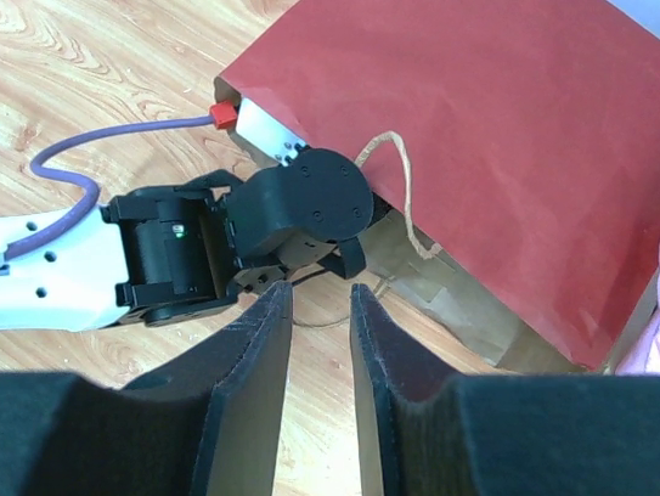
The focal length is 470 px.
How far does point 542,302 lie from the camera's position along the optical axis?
0.315m

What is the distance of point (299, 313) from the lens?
1.418ft

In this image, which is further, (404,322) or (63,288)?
(404,322)

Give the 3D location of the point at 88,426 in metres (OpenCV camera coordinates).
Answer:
(-0.019, 0.014, 0.038)

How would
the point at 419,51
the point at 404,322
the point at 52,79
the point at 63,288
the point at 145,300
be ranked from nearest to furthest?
the point at 63,288, the point at 145,300, the point at 419,51, the point at 404,322, the point at 52,79

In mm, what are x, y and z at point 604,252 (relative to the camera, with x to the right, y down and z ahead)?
(191, 3, 323)

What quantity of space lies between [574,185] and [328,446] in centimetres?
28.9

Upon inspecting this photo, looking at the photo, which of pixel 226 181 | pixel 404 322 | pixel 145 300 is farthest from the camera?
pixel 404 322

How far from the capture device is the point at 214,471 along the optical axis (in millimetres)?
63

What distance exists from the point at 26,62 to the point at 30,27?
0.041 m

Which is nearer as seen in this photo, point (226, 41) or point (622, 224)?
point (622, 224)

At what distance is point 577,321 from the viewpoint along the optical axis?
31.3cm

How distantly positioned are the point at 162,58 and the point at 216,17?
73 millimetres

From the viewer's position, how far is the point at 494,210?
1.066ft

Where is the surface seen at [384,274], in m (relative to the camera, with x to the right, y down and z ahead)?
(0.050, 0.024, 0.434)

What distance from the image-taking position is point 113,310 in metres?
0.250

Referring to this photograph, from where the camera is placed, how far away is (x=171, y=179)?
45.4cm

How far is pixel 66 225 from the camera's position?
0.240m

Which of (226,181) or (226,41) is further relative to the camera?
(226,41)

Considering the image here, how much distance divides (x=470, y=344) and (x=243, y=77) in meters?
0.284

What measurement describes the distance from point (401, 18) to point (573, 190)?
0.179 meters

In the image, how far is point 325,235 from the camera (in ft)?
0.853

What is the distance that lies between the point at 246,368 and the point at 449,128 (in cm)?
29.0
